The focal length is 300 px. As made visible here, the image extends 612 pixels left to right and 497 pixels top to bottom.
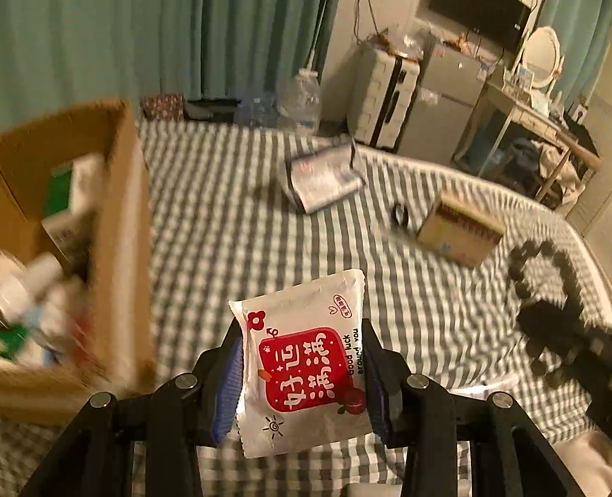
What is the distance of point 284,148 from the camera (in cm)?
42.7

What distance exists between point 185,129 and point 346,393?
452 millimetres

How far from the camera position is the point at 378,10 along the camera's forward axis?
1.32m

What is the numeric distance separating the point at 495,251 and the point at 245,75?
193.0 centimetres

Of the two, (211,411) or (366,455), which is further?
(366,455)

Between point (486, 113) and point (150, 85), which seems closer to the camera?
point (150, 85)

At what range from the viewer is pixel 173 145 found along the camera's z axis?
38.6 cm

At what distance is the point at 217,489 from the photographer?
0.16 metres

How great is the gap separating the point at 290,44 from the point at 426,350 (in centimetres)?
193.0

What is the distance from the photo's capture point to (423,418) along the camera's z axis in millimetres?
61

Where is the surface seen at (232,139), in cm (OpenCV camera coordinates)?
(-10.9, -16.1, 40.6)

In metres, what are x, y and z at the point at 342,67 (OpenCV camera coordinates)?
(0.239, -1.166, 1.633)

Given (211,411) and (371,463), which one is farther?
(371,463)

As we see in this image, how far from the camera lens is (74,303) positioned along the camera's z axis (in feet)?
0.63

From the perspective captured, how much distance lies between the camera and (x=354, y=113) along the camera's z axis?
1.61 meters

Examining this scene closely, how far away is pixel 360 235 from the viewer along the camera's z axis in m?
0.36

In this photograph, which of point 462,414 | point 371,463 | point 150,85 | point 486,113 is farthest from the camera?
point 486,113

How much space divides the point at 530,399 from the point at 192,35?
86.55 inches

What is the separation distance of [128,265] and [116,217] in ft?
0.12

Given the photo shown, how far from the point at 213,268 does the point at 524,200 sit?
61.0cm

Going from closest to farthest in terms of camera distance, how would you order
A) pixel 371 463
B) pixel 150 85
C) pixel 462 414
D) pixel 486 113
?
1. pixel 462 414
2. pixel 371 463
3. pixel 150 85
4. pixel 486 113

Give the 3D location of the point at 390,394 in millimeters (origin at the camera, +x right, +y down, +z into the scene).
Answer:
(24, 41, 74)

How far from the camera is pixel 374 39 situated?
1.43 m
